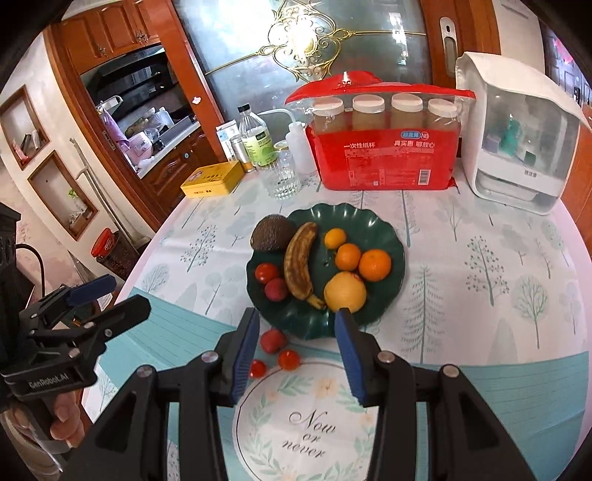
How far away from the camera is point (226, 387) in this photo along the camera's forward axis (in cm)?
6.6

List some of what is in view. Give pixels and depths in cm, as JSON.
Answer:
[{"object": "dark green scalloped plate", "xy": [393, 236], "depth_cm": 32.6}]

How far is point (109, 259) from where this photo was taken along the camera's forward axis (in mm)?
1038

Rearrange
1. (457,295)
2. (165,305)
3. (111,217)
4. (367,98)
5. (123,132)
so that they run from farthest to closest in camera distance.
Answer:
(123,132), (111,217), (165,305), (367,98), (457,295)

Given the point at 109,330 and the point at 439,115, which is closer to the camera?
the point at 109,330

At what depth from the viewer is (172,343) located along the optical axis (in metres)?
0.333

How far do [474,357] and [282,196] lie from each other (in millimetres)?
471

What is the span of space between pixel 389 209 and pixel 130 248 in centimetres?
150.3

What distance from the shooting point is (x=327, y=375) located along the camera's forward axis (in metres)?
0.252

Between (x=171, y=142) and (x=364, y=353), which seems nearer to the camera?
(x=364, y=353)

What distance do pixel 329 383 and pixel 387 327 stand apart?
0.343ft

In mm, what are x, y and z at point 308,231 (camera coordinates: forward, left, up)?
(365, -19, 38)

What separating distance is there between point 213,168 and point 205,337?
493 mm

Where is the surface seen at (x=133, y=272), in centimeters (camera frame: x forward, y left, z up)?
(49.1, 43.8, -4.9)

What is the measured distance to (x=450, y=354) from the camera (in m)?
0.219

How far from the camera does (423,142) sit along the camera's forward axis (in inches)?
12.05

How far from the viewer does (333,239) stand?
0.343m

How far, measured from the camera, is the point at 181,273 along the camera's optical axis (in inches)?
17.04
